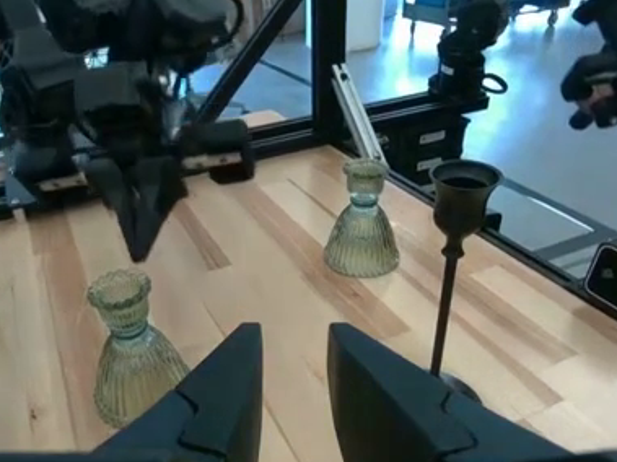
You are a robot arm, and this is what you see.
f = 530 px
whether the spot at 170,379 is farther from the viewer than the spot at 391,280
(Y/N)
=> N.
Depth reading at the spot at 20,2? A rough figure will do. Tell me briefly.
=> 461 mm from the camera.
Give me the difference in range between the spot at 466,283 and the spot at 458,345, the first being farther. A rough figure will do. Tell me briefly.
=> That's about 68 mm.
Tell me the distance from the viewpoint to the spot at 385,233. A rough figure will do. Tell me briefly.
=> Close to 489 mm.
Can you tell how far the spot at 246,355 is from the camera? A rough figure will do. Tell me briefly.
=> 86 mm or so.
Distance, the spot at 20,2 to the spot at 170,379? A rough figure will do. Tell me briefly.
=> 371 mm
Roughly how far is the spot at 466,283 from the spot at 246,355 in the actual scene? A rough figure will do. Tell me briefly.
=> Roughly 411 mm.
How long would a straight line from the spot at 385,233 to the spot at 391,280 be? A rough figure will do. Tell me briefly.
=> The distance is about 44 mm.
